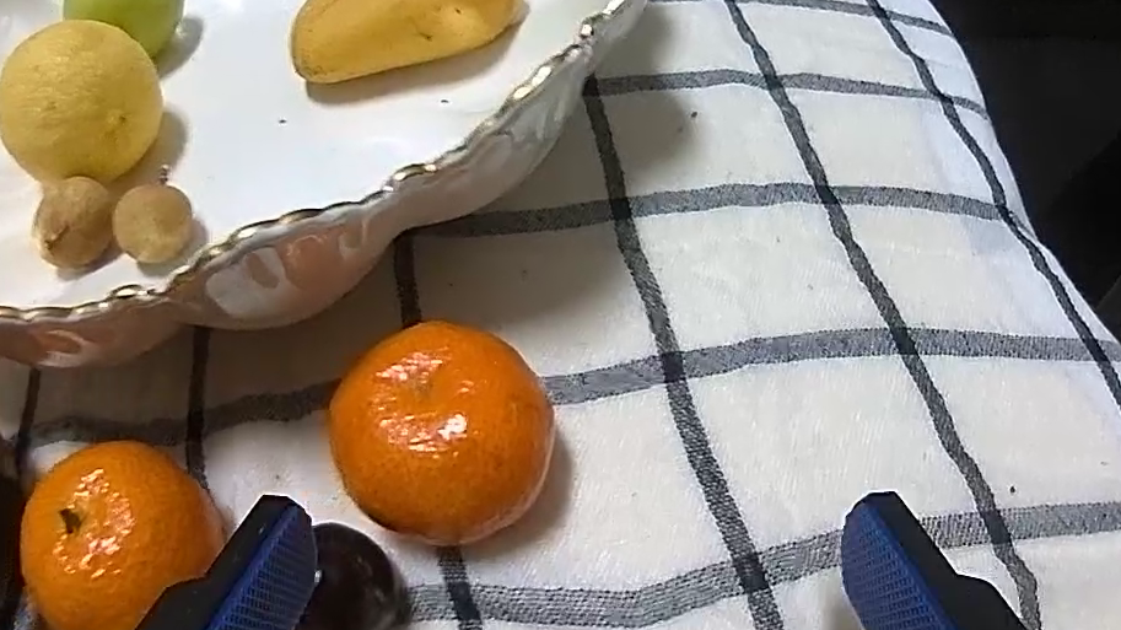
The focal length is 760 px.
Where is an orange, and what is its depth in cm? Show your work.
Pixel: (438, 425)
Endpoints: (393, 334), (491, 532)
Size in pixels = √((491 - 393)² + (532 - 334)²) = 221 px
Actual size ≈ 4.3 cm
Depth = focal length × actual size / size in pixels = 760 × 4.3 / 221 = 14.8 cm
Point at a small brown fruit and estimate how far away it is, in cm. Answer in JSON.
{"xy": [151, 220], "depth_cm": 18.1}
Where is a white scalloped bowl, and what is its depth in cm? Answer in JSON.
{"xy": [302, 182], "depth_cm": 20.9}
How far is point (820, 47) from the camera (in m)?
0.255
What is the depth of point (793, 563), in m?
0.151
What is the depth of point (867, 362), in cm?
18.0
